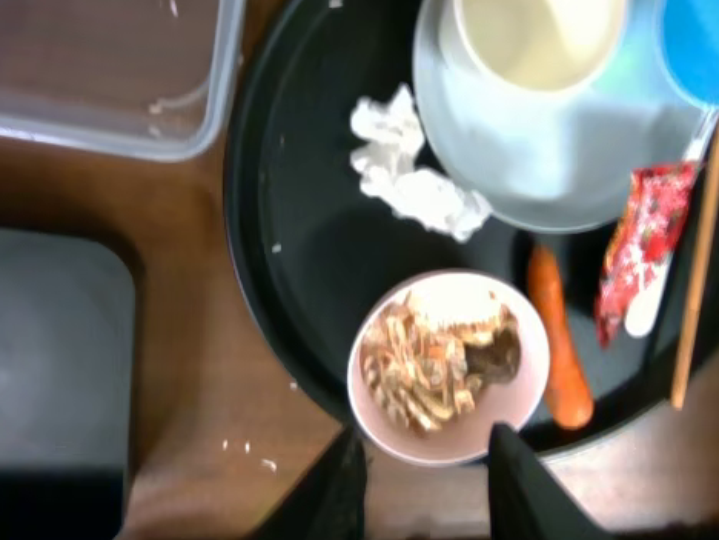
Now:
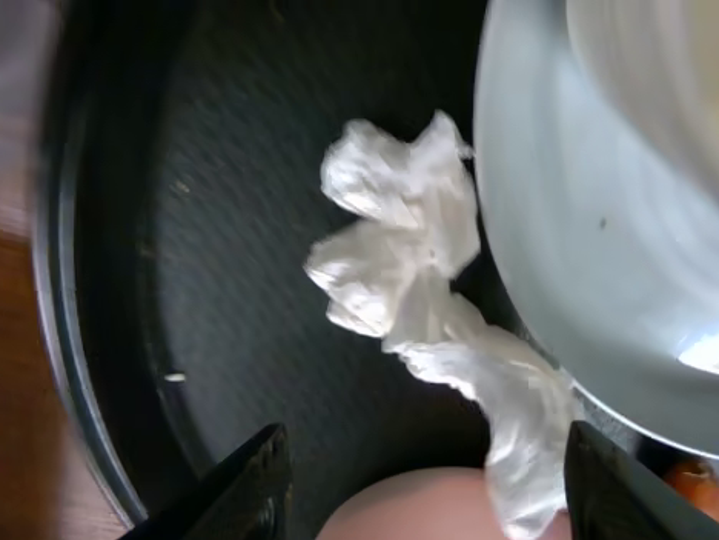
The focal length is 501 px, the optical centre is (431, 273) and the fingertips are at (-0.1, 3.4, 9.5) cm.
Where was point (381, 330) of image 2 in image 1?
[387, 184]
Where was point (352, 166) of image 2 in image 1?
[363, 118]
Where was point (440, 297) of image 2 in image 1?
[410, 168]
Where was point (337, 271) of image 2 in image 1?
[366, 161]
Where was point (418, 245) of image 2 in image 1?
[397, 150]
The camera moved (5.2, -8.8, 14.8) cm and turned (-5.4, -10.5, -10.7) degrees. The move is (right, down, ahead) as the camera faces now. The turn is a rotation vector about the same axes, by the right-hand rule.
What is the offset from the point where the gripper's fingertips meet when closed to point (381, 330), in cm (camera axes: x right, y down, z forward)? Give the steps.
Match in image 1: (387, 184)
Lens distortion: small
Corrected for the turn = (387, 184) rotated by (5.4, 10.5, 10.7) degrees = (501, 136)
Shift in y = 136 - 330 = -194 px
Pixels from centre = 136 - 273 = -137 px
Depth = (focal length * move down - pixels from centre * move ahead) / shift = (501 * (-8.8) - (-137) * 14.8) / (-194) = (-4408.8 - (-2027.6)) / (-194) = -2381.2 / (-194) = 12.3 cm
Right of the camera = (x - centre x) * depth / focal length = (381 - 431) * 12.3 / 501 = -1.2 cm
Down from the camera = (y - centre y) * depth / focal length = (330 - 273) * 12.3 / 501 = 1.4 cm
Offset = (right, down, depth) - fingertips = (-1.2, 1.4, 12.3) - (-0.1, 3.4, 9.5) = (-1.1, -2.0, 2.8) cm
Between the fingers? no
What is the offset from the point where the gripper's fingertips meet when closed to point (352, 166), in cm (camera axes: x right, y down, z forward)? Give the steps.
Match in image 1: (363, 118)
Lens distortion: small
Corrected for the turn = (363, 118) rotated by (5.4, 10.5, 10.7) degrees = (489, 63)
Shift in x = 489 - 352 = 137 px
Pixels from centre = 489 - 431 = 58 px
Depth = (focal length * move right - pixels from centre * move ahead) / shift = (501 * 5.2 - 58 * 14.8) / 137 = (2605.2 - 858.4) / 137 = 1746.8 / 137 = 12.8 cm
Right of the camera = (x - centre x) * depth / focal length = (352 - 431) * 12.8 / 501 = -2.0 cm
Down from the camera = (y - centre y) * depth / focal length = (166 - 273) * 12.8 / 501 = -2.7 cm
Offset = (right, down, depth) - fingertips = (-2.0, -2.7, 12.8) - (-0.1, 3.4, 9.5) = (-1.9, -6.1, 3.3) cm
Between the fingers? no
